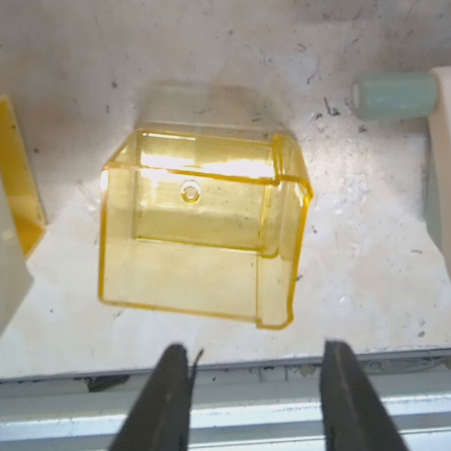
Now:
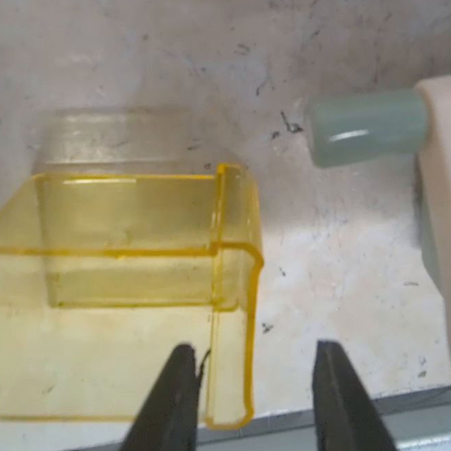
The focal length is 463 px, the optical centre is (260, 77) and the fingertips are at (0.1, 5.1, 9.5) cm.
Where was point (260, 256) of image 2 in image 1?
[310, 191]
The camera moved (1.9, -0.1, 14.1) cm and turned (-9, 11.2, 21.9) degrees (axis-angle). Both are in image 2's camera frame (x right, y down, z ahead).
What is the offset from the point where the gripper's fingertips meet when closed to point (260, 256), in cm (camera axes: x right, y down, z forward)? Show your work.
Same point in image 1: (310, 191)
Lens distortion: small, but non-square pixels can throw off triangulation
Depth by eye: about 12.0 cm
Right of the camera: about 0.0 cm
Down from the camera: about 4.3 cm
Offset = (right, down, depth) - fingertips = (0.0, 4.3, 12.0) - (0.1, 5.1, 9.5) = (-0.1, -0.8, 2.5) cm
Would closing now pinch that exact spot? no
